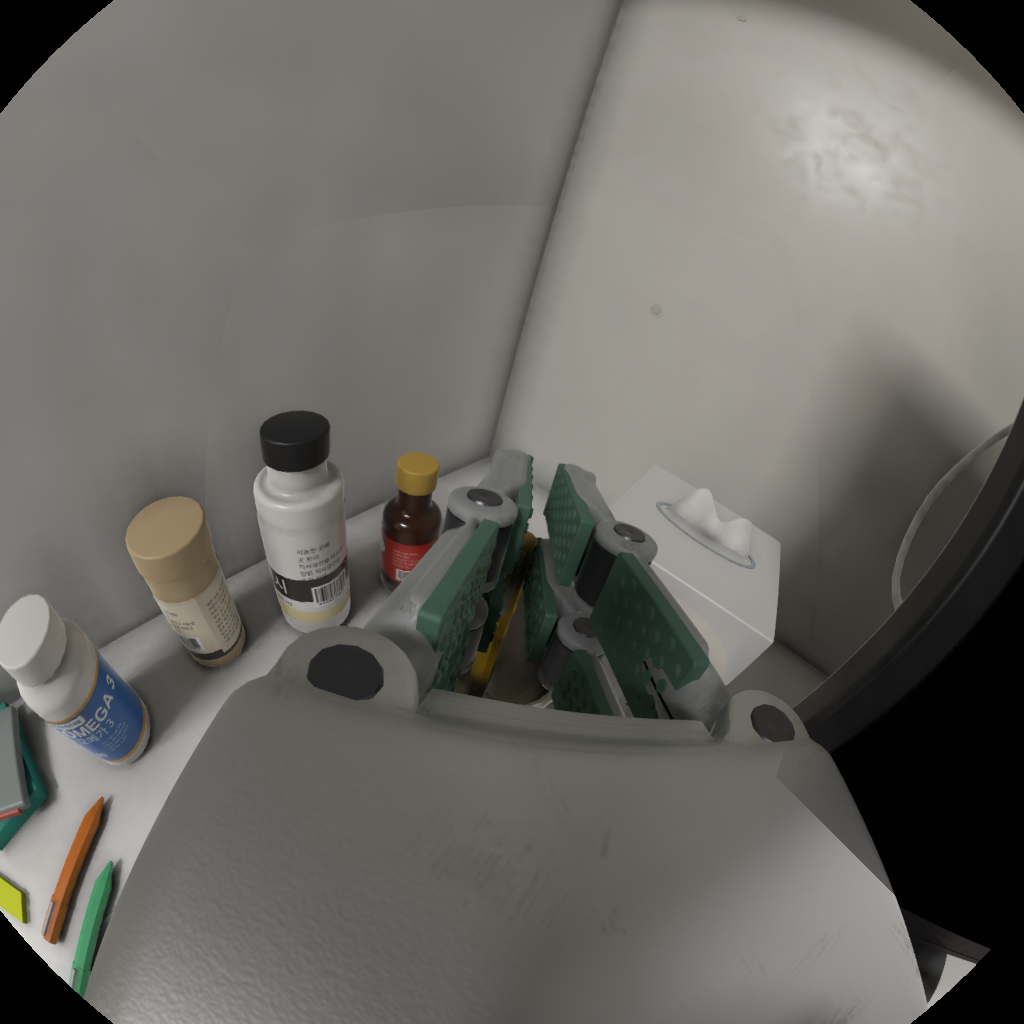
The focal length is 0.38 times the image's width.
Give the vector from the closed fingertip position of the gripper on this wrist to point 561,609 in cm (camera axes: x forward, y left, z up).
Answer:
(-1.6, -0.9, -1.8)

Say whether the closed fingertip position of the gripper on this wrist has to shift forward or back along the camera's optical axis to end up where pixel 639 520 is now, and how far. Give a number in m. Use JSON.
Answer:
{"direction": "forward", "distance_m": 0.073}

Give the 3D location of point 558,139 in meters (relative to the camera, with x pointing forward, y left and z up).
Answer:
(0.239, -0.042, 0.339)

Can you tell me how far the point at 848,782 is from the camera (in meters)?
0.08

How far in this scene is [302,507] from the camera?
167 millimetres

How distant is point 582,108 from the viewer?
0.23 meters

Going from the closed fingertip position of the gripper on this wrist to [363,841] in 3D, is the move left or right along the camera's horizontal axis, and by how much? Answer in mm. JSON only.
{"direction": "left", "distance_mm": 16}

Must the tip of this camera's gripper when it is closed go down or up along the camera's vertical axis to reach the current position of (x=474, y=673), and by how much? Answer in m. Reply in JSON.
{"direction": "down", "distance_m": 0.063}

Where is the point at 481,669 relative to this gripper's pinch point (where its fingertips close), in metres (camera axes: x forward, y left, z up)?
(0.037, 0.019, -0.060)

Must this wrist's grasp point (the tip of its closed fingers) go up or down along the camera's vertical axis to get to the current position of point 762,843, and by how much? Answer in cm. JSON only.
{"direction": "down", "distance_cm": 2.2}

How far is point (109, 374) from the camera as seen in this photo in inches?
4.34

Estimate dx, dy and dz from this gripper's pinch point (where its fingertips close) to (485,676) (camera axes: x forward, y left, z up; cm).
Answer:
(3.9, 1.7, -6.5)

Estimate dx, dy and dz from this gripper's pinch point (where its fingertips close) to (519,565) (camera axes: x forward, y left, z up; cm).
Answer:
(1.1, 0.3, -0.9)

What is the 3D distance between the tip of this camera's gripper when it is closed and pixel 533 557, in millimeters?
12

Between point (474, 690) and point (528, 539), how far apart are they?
8.5 centimetres

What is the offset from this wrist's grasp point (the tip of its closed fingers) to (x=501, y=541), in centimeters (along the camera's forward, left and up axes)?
(-4.3, 0.8, 0.4)

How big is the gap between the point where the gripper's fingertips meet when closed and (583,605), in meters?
0.04

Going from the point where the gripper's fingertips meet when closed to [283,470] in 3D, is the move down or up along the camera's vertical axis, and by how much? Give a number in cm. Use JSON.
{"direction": "up", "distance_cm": 3.0}

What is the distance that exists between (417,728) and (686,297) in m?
0.35
